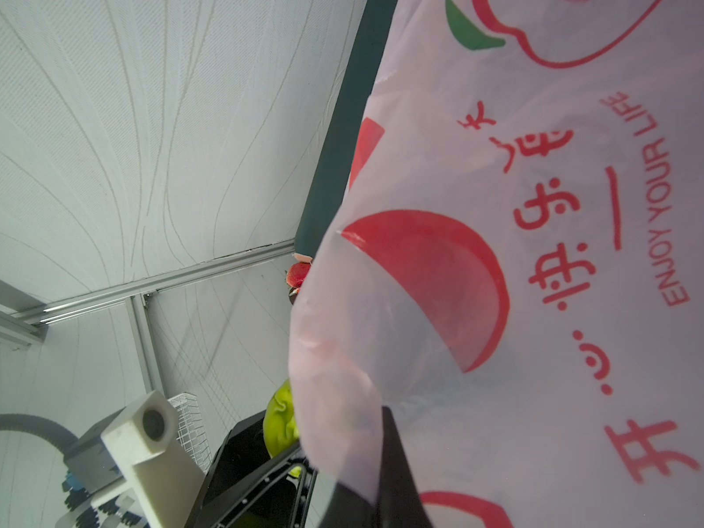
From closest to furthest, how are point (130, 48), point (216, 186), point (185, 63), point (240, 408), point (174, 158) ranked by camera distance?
point (130, 48)
point (185, 63)
point (174, 158)
point (216, 186)
point (240, 408)

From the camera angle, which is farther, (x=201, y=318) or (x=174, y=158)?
(x=201, y=318)

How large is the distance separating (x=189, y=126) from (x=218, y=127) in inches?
1.53

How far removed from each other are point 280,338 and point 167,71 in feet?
1.994

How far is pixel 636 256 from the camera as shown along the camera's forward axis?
0.366 feet

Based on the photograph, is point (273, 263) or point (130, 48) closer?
point (130, 48)

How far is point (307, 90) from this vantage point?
47.5 cm

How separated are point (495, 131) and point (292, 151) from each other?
1.710 ft

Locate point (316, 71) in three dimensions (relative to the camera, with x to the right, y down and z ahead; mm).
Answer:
(-54, -277, 452)

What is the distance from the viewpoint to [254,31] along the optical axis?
362 mm

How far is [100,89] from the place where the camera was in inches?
13.67

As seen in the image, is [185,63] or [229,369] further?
[229,369]

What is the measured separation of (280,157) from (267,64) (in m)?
0.190

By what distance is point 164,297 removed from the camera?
774 mm

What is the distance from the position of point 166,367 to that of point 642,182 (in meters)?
0.855

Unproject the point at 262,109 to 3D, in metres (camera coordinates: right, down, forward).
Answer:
(-0.139, -0.228, 0.467)

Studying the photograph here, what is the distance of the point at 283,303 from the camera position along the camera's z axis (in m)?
0.852

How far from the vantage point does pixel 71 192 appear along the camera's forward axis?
451mm

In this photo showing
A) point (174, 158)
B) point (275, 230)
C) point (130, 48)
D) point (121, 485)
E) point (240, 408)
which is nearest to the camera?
point (121, 485)

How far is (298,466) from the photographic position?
0.608ft

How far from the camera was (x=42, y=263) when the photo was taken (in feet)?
1.821

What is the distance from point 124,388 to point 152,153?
0.494 m

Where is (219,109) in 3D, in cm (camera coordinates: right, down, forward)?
(-19.0, -20.9, 43.3)
